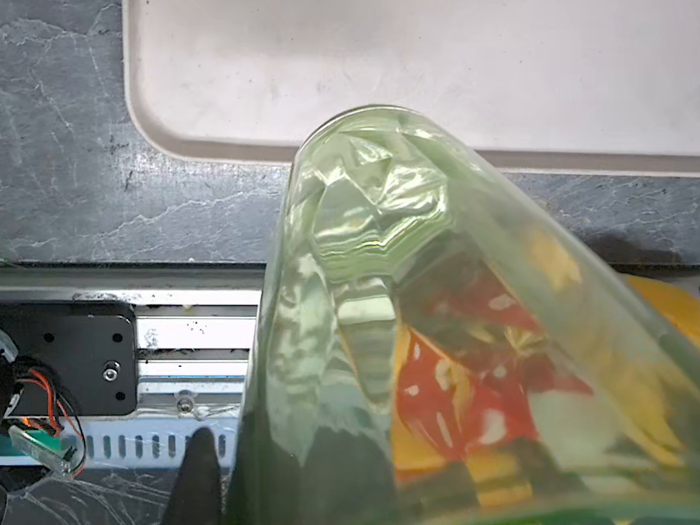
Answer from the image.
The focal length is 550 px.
(1) Is the point at (95, 0) out past 50 centimeters from the camera?
Solution: Nope.
(2) Is the point at (432, 90) out past 20 centimeters from the camera?
Solution: Yep.
(3) Is the point at (1, 54) out past 57 centimeters from the camera?
Solution: Nope.
(4) Is the point at (113, 403) out past 25 centimeters from the camera?
Solution: Yep.
(5) Is the point at (566, 175) out past 15 centimeters from the camera?
Solution: Yep.
(6) Is the point at (506, 169) out past 20 centimeters from the camera?
Solution: Yep.
(7) Find the distance between the point at (191, 275) and the camera. (in cm)
Solution: 32.3 centimeters.
(8) Please determine how far apart the point at (95, 0) and the point at (506, 169) are. (in cm)
Solution: 23.7 centimeters.
